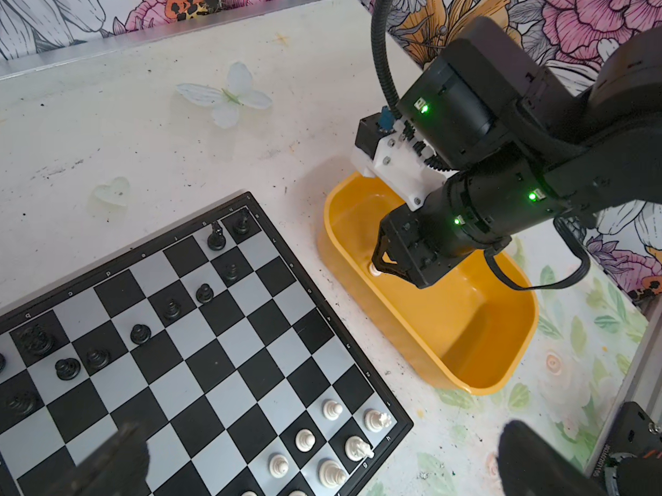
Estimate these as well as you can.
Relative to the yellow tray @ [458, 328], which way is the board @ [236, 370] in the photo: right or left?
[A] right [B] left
[B] left
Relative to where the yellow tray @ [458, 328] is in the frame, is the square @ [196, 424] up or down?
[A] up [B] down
[B] down
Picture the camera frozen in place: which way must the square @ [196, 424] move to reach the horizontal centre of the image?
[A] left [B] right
[B] right
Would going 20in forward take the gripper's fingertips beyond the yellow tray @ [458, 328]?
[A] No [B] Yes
[B] Yes
